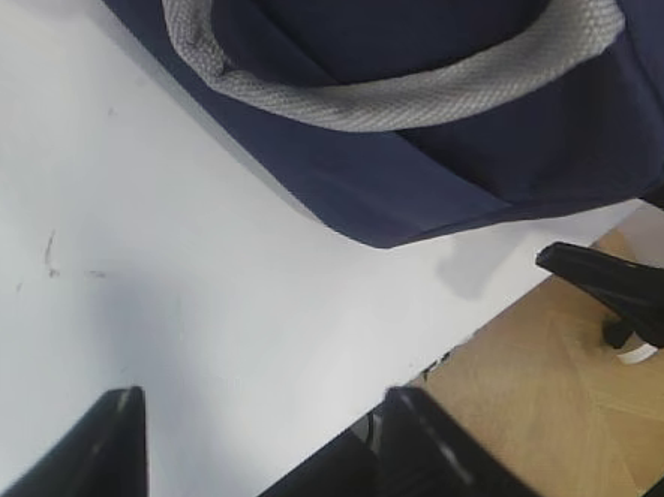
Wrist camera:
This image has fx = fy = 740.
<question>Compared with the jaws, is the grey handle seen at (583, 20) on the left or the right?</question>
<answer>Right</answer>
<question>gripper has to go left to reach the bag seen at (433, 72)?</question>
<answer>No</answer>
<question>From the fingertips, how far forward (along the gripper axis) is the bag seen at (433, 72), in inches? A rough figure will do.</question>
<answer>4 in</answer>
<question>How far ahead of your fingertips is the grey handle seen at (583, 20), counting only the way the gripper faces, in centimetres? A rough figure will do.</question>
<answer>7 cm</answer>
